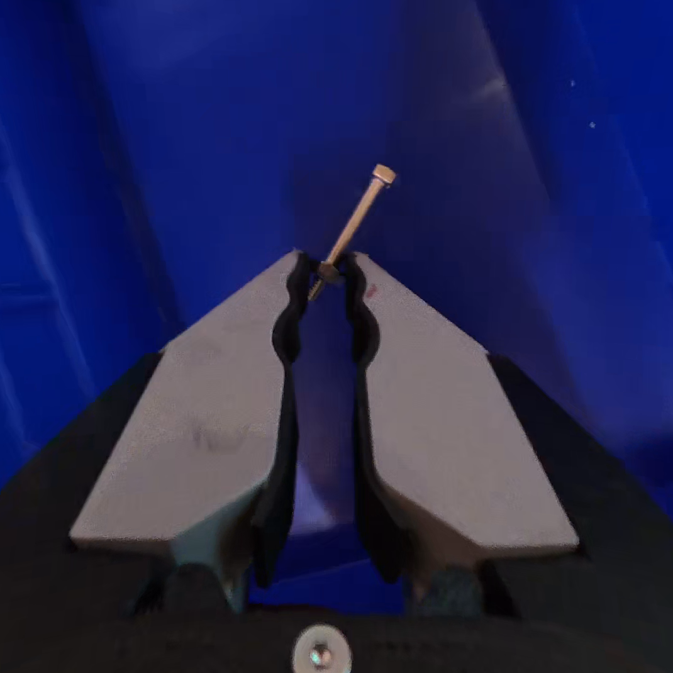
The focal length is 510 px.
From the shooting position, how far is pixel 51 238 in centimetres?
16.2

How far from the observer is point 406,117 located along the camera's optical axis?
18.3 centimetres

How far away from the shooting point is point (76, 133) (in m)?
0.192

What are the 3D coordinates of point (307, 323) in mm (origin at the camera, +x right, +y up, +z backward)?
(-12, 6, -201)

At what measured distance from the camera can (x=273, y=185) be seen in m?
0.195

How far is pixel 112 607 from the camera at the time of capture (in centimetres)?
5.9

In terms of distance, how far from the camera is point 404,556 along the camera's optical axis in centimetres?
7.4

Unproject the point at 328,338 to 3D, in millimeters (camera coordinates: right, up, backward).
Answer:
(-4, 1, -200)

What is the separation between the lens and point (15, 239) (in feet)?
0.487

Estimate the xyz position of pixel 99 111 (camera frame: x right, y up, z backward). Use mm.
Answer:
(-99, 95, -203)

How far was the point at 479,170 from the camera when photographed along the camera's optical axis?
18.1 cm

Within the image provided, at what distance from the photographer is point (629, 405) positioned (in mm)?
182
